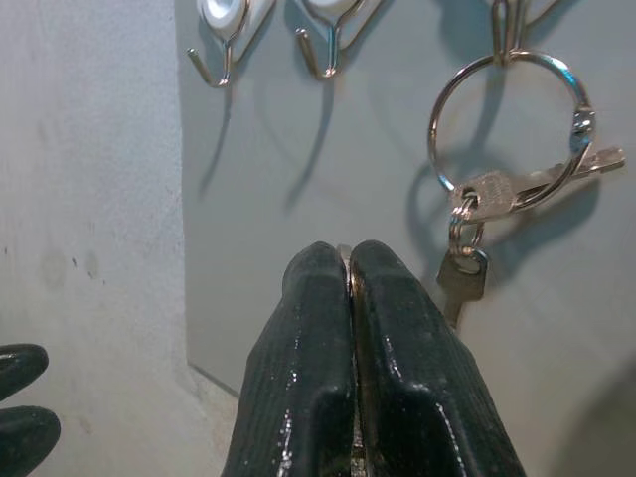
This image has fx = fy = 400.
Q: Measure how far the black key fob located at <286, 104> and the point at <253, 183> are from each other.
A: not in the image
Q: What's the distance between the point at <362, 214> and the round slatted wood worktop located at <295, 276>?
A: round slatted wood worktop not visible
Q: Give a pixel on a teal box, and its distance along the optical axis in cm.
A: not in frame
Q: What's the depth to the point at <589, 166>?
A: approximately 10.7 cm
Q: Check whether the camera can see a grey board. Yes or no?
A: yes
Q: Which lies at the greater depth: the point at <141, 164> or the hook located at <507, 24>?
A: the point at <141, 164>
